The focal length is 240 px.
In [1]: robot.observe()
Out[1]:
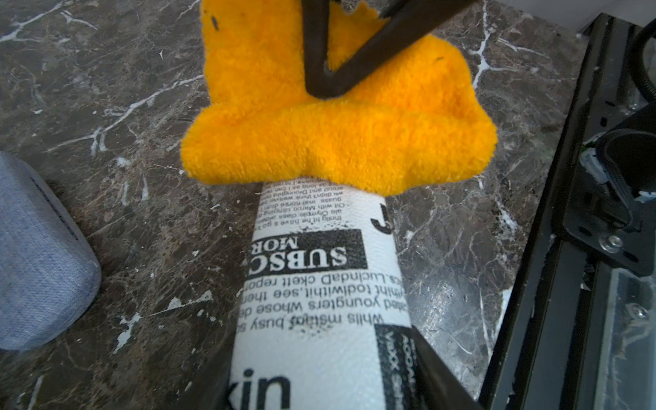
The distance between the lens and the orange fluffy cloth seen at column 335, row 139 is ninety-seven millimetres.
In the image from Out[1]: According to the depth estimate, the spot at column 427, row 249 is two hundred three millimetres from the camera.
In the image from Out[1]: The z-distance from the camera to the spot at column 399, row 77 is one hundred five millimetres.
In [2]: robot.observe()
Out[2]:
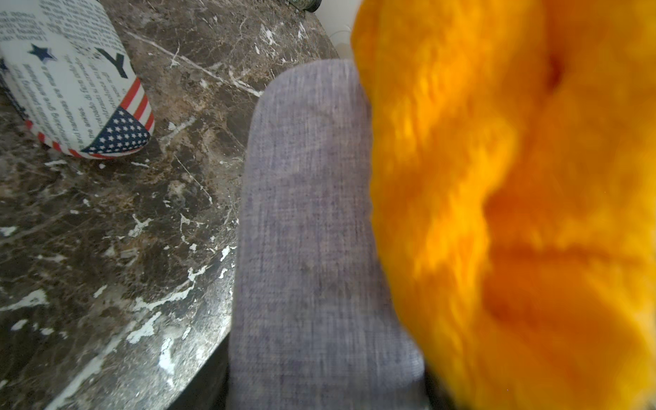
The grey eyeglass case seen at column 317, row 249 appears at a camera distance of seventy-one millimetres.
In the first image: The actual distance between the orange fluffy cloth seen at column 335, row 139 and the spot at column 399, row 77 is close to forty millimetres.
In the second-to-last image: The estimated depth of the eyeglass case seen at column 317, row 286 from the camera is seventy-eight millimetres.
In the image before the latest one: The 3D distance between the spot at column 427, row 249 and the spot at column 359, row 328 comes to one hundred fifty-three millimetres.
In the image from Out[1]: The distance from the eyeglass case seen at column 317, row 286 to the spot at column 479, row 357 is one hundred sixty-five millimetres.
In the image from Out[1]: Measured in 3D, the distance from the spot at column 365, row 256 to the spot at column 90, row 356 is two hundred five millimetres.
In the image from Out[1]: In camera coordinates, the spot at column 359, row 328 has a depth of seventy millimetres.
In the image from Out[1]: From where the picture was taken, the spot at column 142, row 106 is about two hundred fifty-three millimetres away.
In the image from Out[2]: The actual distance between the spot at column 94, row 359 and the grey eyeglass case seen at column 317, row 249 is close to one hundred fifty millimetres.
